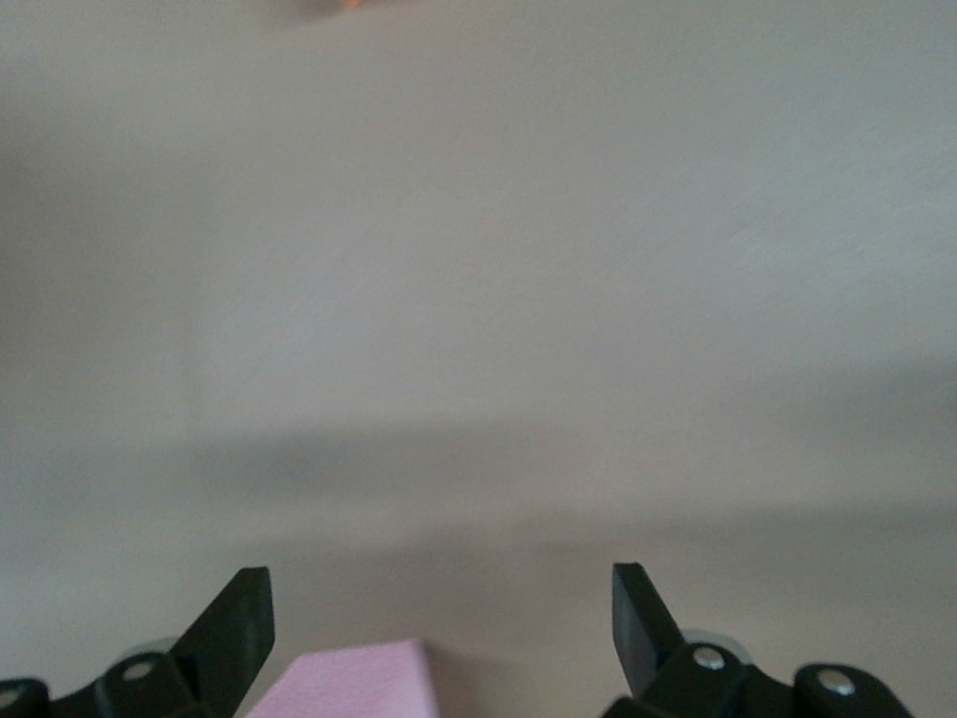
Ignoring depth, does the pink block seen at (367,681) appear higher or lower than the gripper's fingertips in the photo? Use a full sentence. In the photo, the pink block seen at (367,681) appears lower than the gripper's fingertips.
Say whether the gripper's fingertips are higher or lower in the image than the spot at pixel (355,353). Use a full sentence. The gripper's fingertips are lower in the image.
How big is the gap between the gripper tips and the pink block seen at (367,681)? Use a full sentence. Measured from the fingertips, the pink block seen at (367,681) is 5.0 inches away.
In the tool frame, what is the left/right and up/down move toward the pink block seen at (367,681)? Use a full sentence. To center the pink block seen at (367,681) on the tool axis, the gripper moves 1.5 inches to the left and 3.6 inches down.
